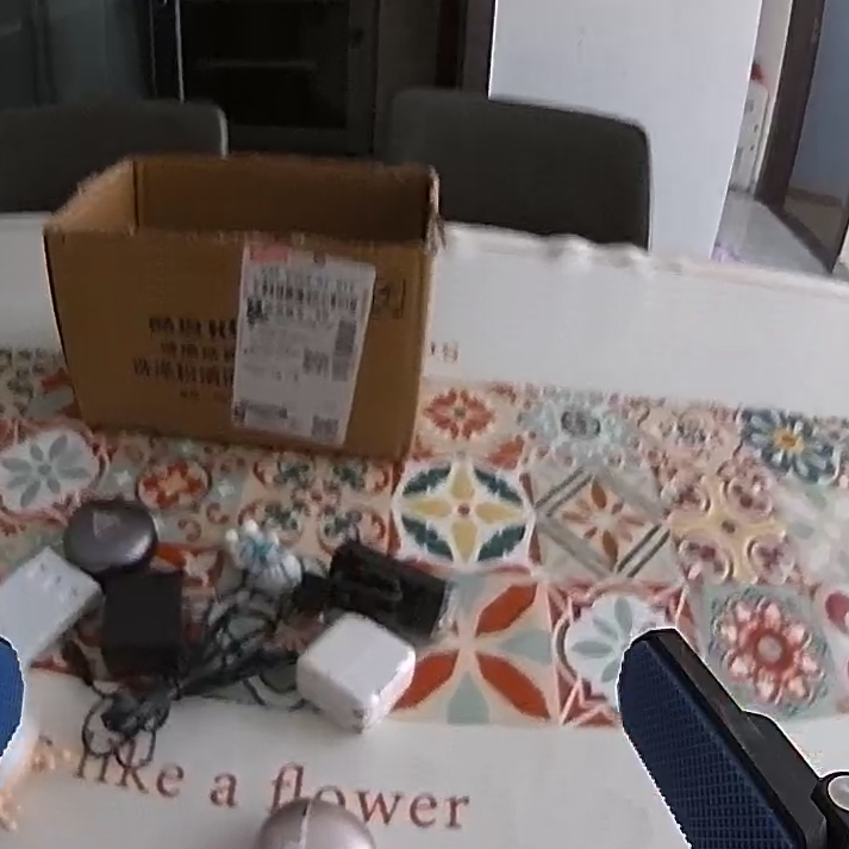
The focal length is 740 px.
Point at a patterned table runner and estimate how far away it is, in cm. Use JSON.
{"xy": [841, 566], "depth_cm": 40.0}
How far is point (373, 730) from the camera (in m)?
0.332
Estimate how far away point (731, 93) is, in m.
1.352
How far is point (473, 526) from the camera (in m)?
0.440
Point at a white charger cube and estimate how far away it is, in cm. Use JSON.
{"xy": [357, 668], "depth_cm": 32.7}
